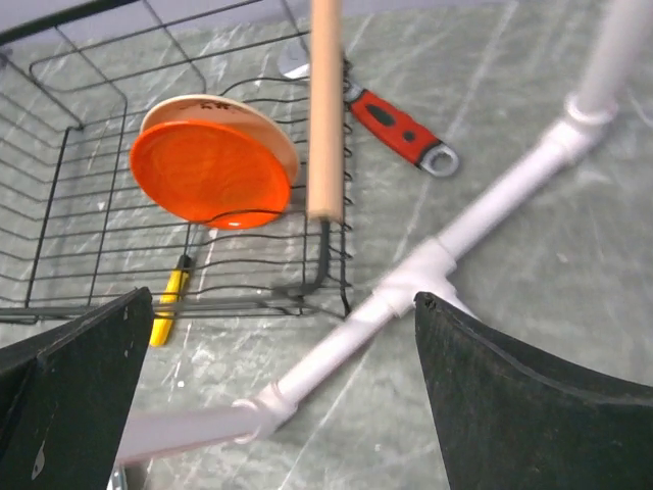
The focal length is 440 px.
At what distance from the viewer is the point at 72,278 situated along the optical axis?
0.519m

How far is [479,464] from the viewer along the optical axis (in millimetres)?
96

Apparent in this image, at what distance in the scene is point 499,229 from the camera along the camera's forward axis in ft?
1.308

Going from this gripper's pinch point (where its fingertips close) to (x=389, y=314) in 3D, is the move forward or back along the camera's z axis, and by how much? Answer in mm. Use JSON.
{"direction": "forward", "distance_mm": 231}

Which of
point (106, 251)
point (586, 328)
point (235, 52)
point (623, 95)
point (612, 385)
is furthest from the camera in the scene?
point (235, 52)

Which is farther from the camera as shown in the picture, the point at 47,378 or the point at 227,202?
the point at 227,202

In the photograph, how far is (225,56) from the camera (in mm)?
561

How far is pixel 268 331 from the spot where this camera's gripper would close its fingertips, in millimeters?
290

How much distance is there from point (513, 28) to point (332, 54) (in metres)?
0.289

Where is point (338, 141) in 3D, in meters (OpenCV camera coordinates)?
(0.006, -0.057, 0.244)

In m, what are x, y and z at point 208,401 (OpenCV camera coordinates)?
(-0.115, 0.152, 0.423)

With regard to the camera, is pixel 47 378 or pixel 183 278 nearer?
pixel 47 378

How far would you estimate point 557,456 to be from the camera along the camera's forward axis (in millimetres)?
68

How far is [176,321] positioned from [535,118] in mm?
406

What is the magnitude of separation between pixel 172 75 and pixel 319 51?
39.3 cm

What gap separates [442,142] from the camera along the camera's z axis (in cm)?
42.6

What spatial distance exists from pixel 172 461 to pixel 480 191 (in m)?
0.385

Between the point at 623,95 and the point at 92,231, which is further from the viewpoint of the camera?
the point at 92,231

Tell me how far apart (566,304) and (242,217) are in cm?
30.6

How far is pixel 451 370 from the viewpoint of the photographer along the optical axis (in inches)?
4.42

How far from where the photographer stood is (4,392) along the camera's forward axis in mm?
72

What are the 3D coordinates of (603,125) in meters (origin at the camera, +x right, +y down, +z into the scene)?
(0.219, -0.095, 0.363)

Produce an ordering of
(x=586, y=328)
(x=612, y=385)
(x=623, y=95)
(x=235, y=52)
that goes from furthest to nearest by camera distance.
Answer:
(x=235, y=52)
(x=623, y=95)
(x=586, y=328)
(x=612, y=385)

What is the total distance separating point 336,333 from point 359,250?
0.287 ft

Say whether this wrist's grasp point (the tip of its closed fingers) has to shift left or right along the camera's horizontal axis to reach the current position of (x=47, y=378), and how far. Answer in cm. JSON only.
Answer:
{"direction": "left", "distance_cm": 4.1}

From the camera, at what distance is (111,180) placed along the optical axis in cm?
55.0

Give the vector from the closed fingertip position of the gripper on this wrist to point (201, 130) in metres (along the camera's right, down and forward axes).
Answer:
(-0.088, -0.113, 0.210)
